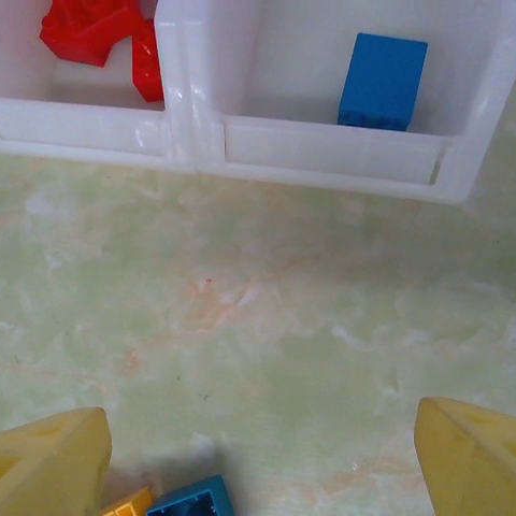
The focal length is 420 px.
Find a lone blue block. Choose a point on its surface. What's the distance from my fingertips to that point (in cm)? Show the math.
Where the fingertips would meet: pixel (261, 422), depth ≈ 9.3 cm
Lone blue block: pixel (383, 81), depth ≈ 18.5 cm
Ahead = object depth − fingertip depth = 18.5 − 9.3 = 9.2 cm
Right of the fingertips ≈ 5.6 cm
Down from the fingertips ≈ -11.5 cm
Distance = √(ahead² + right² + down²) = √(9.2² + 5.6² + (-11.5)²) = 15.8 cm
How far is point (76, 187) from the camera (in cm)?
23.9
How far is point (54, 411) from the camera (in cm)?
21.8
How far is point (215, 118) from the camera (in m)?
0.178
